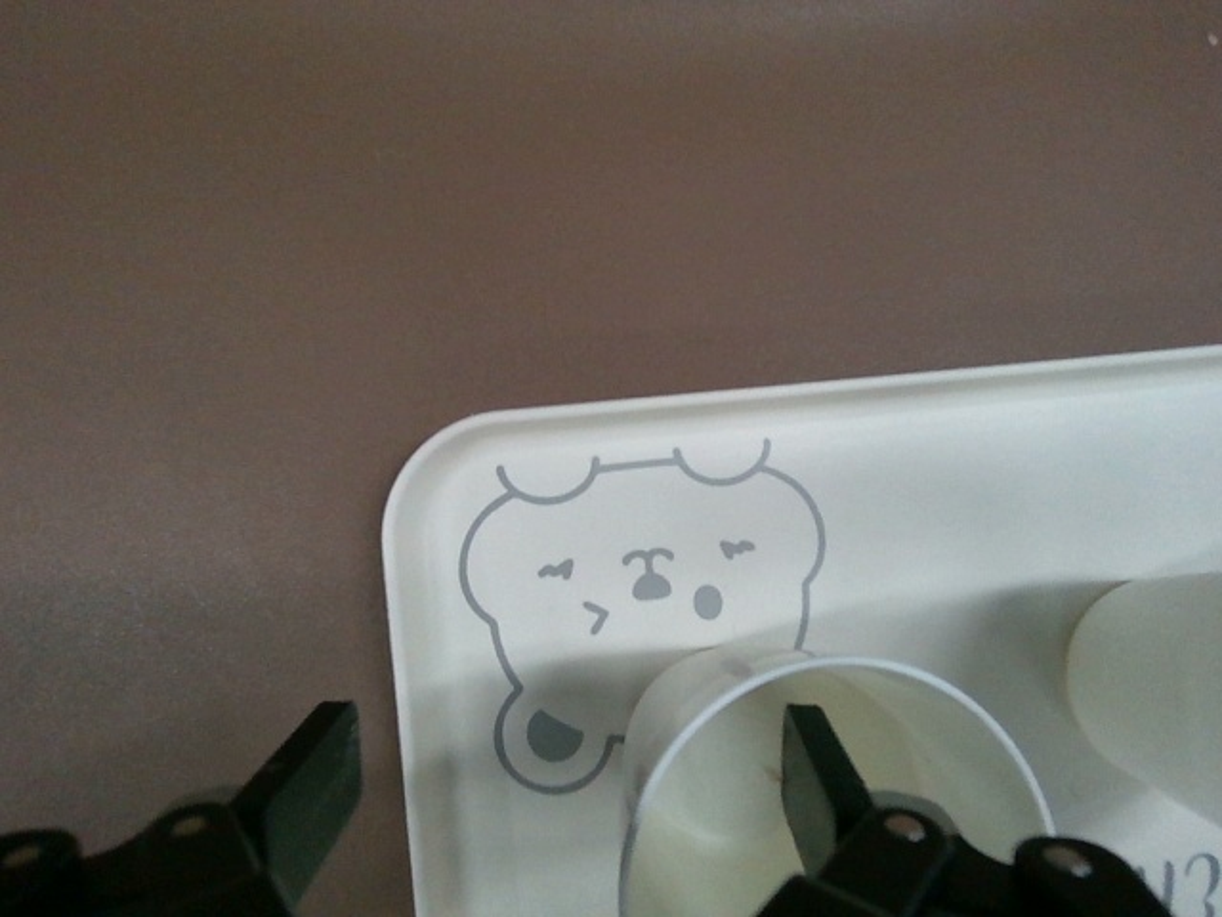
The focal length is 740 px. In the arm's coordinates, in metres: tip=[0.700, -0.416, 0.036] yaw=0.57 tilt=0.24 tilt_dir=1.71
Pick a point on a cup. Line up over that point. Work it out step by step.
Cup: at (1142, 667)
Going straight down, the gripper lands at: (565, 713)
Gap right in the image ≈ 0.145 m
Gap up in the image ≈ 0.011 m
Image right, in the arm's axes = (cos(yaw), sin(yaw)) = (cos(0.57), sin(0.57)) = (0.842, 0.540)
Image up, in the arm's axes = (-sin(yaw), cos(yaw)) = (-0.540, 0.842)
Move = gap right · image right + gap up · image up = 0.145 · (0.842, 0.540) + 0.011 · (-0.540, 0.842) = (0.116, 0.088) m
New position = tip + move = (0.700, -0.416) + (0.116, 0.088) = (0.816, -0.328) m
Length of the move = √(0.116² + 0.088²) = 0.146 m
Lined up before the move (within 0.02 m)? 0.146 ≥ 0.02, so no
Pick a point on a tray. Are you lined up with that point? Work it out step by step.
Tray: at (936, 520)
Going straight down, the gripper lands at: (565, 713)
Gap right in the image ≈ 0.110 m
Gap up in the image ≈ 0.052 m
Image right, in the arm's axes = (cos(yaw), sin(yaw)) = (cos(0.57), sin(0.57)) = (0.842, 0.540)
Image up, in the arm's axes = (-sin(yaw), cos(yaw)) = (-0.540, 0.842)
Move = gap right · image right + gap up · image up = 0.110 · (0.842, 0.540) + 0.052 · (-0.540, 0.842) = (0.065, 0.103) m
New position = tip + move = (0.700, -0.416) + (0.065, 0.103) = (0.765, -0.313) m
Length of the move = √(0.065² + 0.103²) = 0.122 m
Lined up (within 0.02 m)? 0.122 ≥ 0.02, so no
